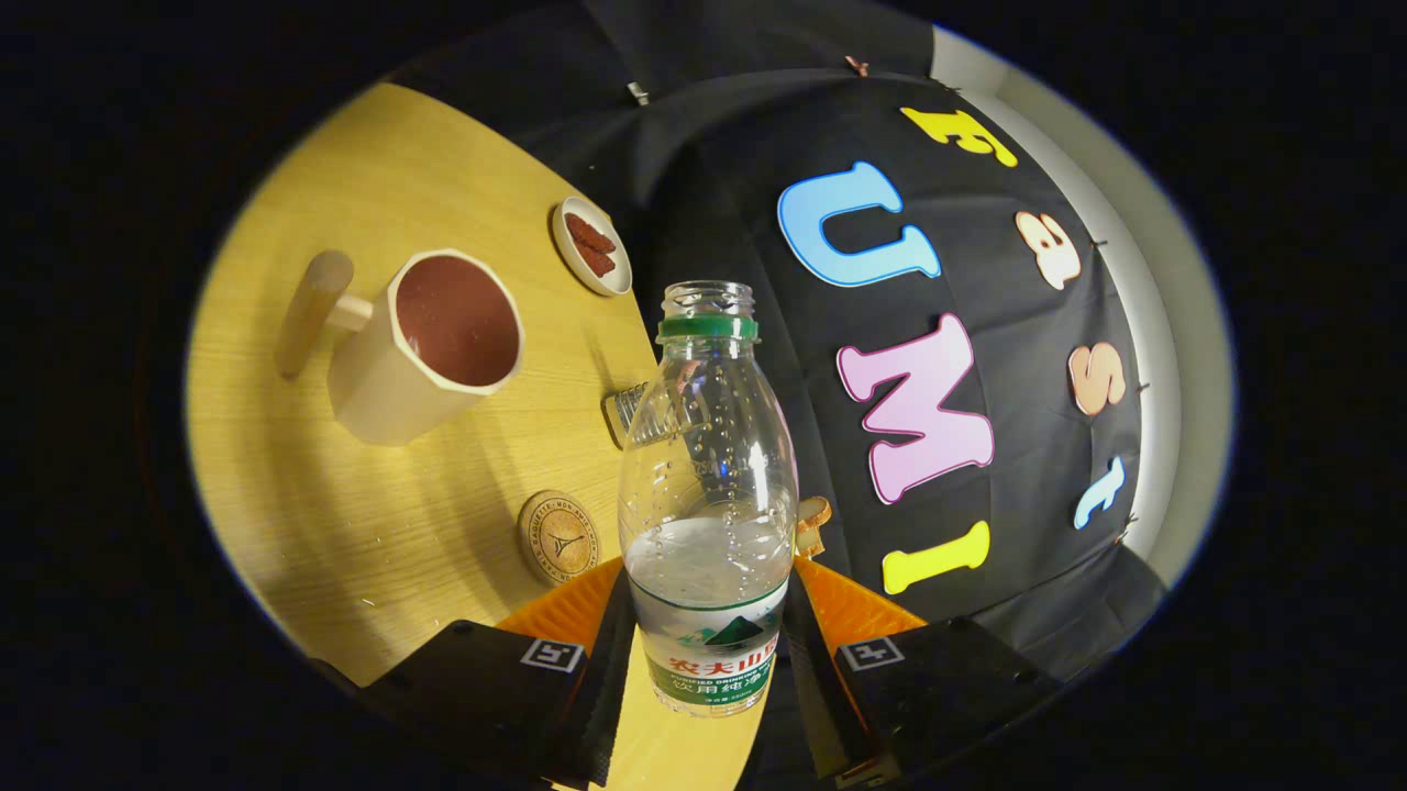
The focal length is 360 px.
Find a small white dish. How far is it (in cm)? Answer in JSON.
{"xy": [608, 289], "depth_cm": 49.1}
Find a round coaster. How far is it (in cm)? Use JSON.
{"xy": [554, 525], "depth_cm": 24.4}
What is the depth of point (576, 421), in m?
0.340
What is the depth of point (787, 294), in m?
0.639
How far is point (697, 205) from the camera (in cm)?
65.4
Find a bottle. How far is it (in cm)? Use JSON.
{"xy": [706, 512], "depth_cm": 9.5}
